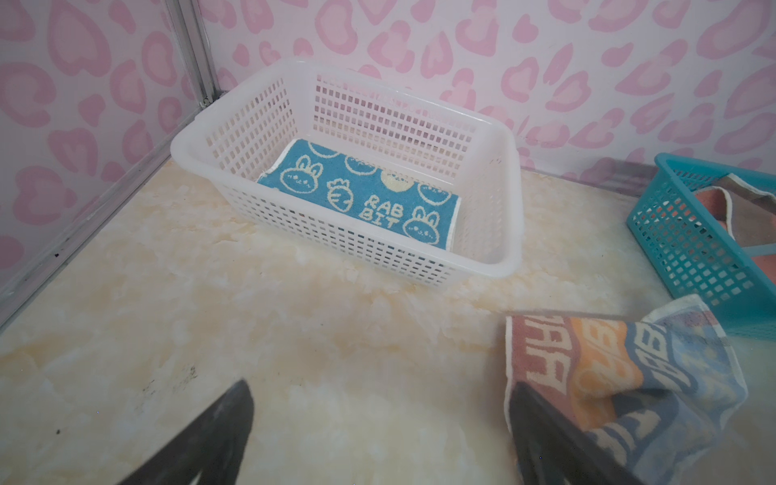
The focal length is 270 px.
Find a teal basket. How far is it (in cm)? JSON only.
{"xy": [699, 260], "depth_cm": 35.3}
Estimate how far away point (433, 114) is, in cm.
39.8
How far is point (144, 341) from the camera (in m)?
0.253
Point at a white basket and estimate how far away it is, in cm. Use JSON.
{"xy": [413, 135], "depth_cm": 42.1}
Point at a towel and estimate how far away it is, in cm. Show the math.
Pixel: (316, 174)
Edge pixels: (277, 160), (455, 224)
Span in the image = √((455 − 277)² + (224 − 160)²) = 189 px
True span ≈ 25.8 cm
Depth = focal length × true span / span in the image = 270 × 25.8 / 189 = 36.9 cm
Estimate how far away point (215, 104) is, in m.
0.298
